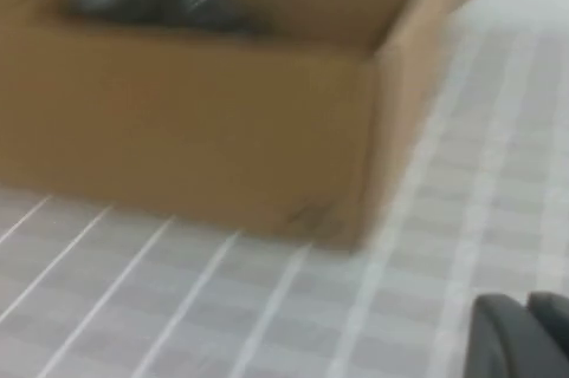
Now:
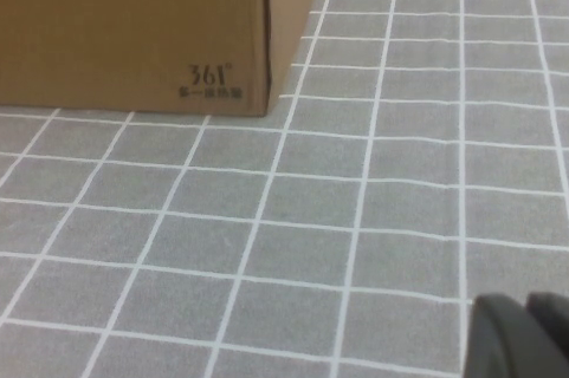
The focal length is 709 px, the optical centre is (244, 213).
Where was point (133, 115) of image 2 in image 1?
[238, 232]
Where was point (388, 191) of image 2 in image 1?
hidden
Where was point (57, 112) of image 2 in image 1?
[167, 225]
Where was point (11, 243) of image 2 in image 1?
[118, 354]
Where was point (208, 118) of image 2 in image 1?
[307, 247]
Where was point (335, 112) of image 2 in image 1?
[429, 256]
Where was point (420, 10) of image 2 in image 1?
[519, 157]
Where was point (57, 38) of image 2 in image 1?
[179, 162]
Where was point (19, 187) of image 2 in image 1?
[129, 297]
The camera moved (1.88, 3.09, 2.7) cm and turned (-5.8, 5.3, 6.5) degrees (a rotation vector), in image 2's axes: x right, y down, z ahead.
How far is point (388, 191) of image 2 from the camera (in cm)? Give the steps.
In image 1: hidden, so can't triangulate
Depth by eye ~ 35.8 cm
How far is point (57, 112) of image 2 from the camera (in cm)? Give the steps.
In image 1: (167, 225)
Lens distortion: small
Without the rotation = (167, 225) rotated by (5.8, -5.3, -6.5) degrees = (97, 165)
Disparity in y = 165 - 112 = 53 px
Pixels from centre = 165 - 213 = -48 px
Depth = (focal length * move down - pixels from centre * move ahead) / disparity = (709 * 3.09 - (-48) * 2.7) / 53 = (2190.81 - (-129.6)) / 53 = 2320.41 / 53 = 43.8 cm
